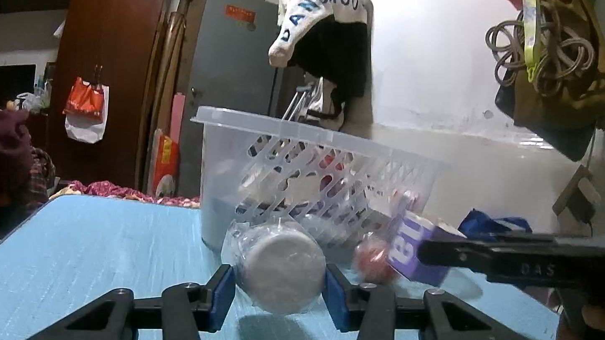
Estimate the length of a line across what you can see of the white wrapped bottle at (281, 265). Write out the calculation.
Real size ≈ 4.3 cm
Opposite edges: (234, 269), (326, 263)
Apparent size = sqrt((326 - 234)^2 + (269 - 263)^2) = 92 px
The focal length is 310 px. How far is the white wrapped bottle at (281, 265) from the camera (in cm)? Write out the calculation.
Distance from the camera = focal length * real size / apparent size = 310 * 4.3 / 92 = 14.5 cm
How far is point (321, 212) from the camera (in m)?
0.293
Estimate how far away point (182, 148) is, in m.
2.547
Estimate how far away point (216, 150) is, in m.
0.258
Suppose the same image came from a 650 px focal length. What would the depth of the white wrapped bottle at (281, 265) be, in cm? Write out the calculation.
Distance from the camera = focal length * real size / apparent size = 650 * 4.3 / 92 = 30.4 cm
